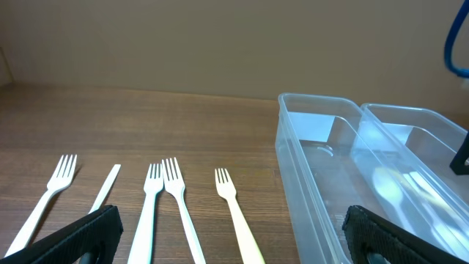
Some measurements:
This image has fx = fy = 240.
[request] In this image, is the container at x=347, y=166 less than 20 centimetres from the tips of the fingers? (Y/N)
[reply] N
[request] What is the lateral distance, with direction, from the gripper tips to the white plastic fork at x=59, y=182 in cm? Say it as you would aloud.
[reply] twenty-four centimetres to the left
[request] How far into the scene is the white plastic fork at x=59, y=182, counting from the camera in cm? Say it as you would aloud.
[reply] thirty-two centimetres
